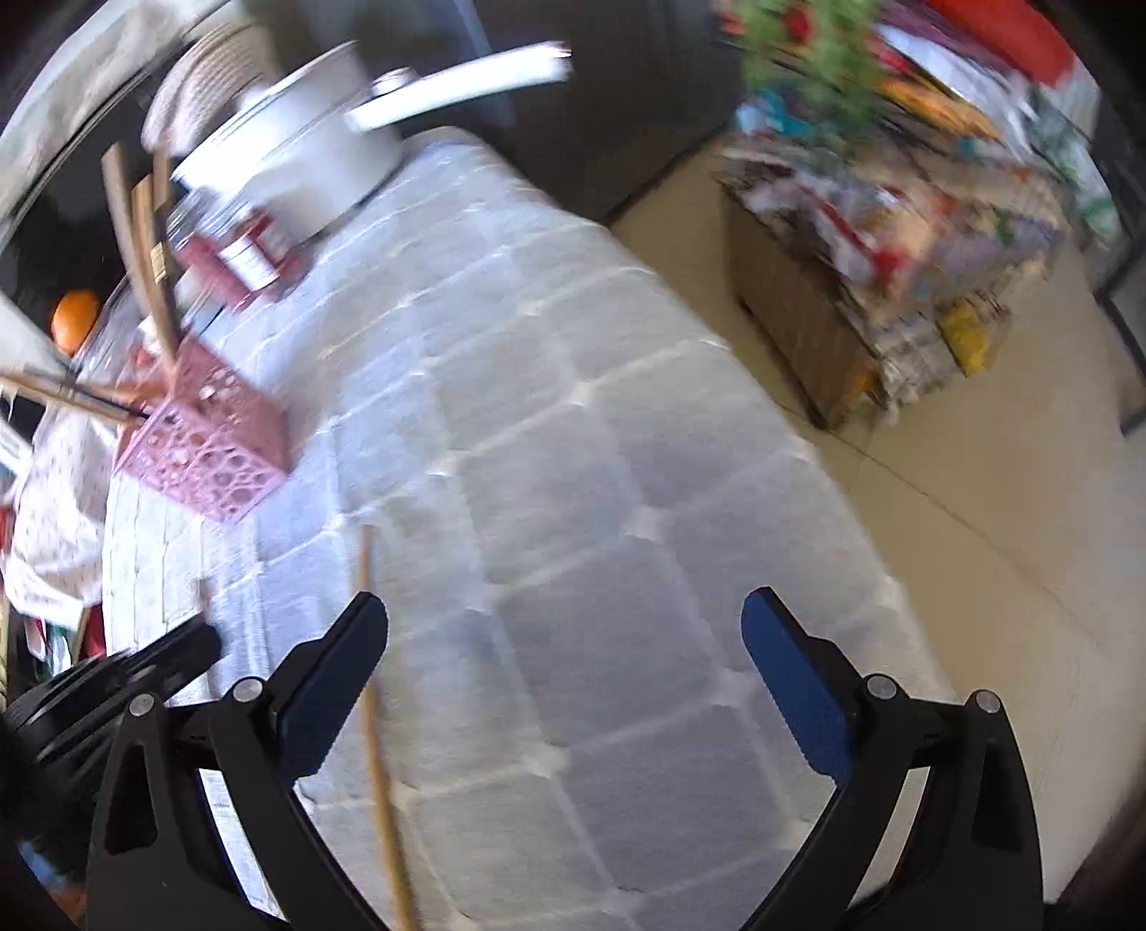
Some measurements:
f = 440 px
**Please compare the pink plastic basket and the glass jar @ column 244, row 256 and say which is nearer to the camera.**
the pink plastic basket

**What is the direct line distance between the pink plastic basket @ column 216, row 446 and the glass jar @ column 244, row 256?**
around 217 mm

